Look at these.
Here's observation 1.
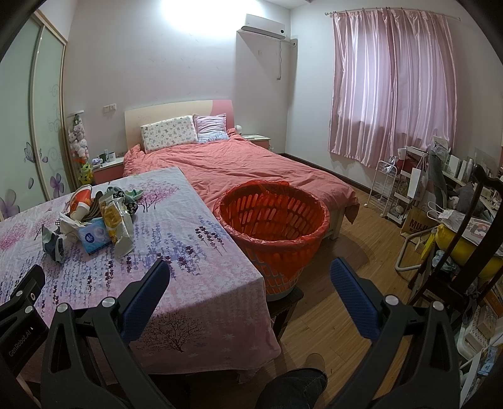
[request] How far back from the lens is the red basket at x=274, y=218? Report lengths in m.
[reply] 0.583 meters
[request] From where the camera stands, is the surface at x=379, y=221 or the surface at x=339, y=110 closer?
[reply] the surface at x=379, y=221
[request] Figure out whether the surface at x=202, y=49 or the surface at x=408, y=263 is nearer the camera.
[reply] the surface at x=408, y=263
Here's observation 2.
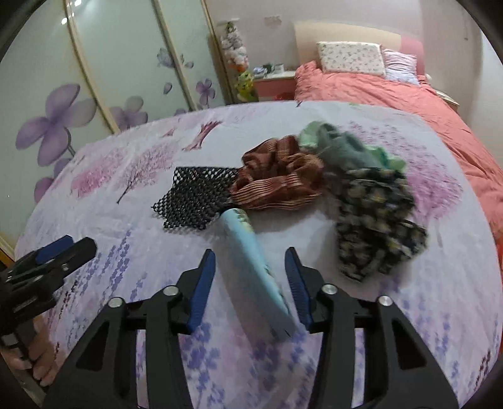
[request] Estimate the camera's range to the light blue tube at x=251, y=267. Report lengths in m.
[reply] 0.117 meters
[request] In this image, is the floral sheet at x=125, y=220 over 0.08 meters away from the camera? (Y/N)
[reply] Y
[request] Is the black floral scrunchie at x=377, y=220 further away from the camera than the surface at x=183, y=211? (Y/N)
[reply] N
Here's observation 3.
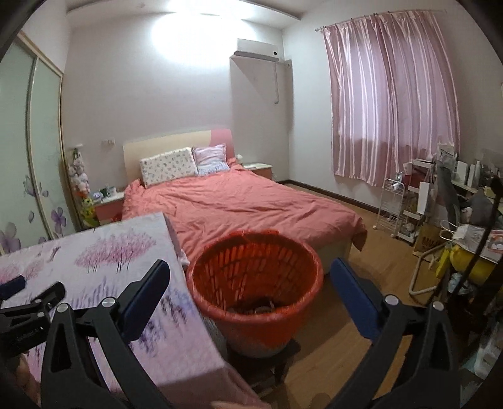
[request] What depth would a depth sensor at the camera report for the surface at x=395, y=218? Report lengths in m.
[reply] 1.711 meters
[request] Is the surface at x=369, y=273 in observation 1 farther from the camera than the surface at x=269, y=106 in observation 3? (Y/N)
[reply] N
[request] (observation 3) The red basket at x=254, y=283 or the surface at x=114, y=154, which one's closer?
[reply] the red basket at x=254, y=283
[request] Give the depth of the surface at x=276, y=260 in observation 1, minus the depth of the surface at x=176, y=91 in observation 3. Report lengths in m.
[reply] -1.666 meters
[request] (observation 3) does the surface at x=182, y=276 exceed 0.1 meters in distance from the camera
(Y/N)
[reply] Y
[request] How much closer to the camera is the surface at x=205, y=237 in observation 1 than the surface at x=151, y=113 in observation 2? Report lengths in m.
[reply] 0.694 meters
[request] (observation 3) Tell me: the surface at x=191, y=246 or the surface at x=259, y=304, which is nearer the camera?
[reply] the surface at x=259, y=304
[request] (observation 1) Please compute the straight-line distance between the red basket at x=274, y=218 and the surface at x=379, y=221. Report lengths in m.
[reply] 1.556 meters
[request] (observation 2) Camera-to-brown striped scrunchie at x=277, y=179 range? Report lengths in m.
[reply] 0.149 meters
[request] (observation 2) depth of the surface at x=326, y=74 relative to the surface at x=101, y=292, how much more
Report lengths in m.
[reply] 1.132 meters
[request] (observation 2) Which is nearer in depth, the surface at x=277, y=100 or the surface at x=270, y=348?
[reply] the surface at x=270, y=348
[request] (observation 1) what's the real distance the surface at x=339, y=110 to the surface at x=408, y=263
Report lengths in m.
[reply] 2.020 meters
